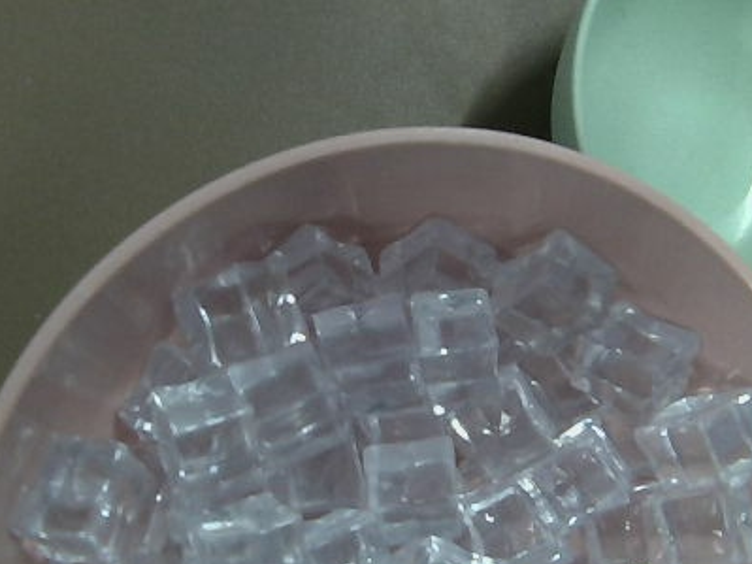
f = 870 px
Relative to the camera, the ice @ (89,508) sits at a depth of 0.196 m.
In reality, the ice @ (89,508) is 0.031 m wide.
